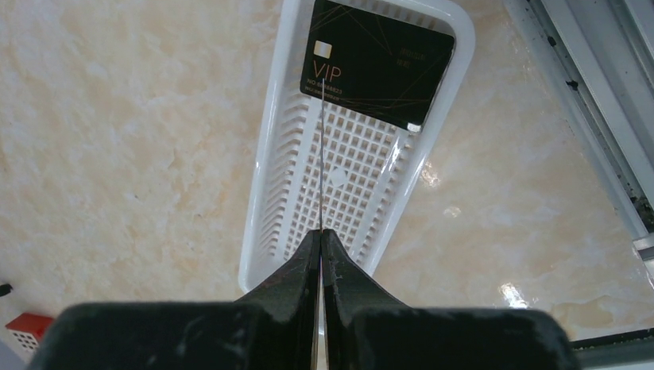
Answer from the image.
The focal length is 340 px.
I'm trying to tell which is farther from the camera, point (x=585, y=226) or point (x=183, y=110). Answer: point (x=183, y=110)
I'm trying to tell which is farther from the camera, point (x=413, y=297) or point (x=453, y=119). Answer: point (x=413, y=297)
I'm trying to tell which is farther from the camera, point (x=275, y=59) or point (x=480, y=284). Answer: point (x=480, y=284)
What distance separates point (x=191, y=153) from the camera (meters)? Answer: 0.322
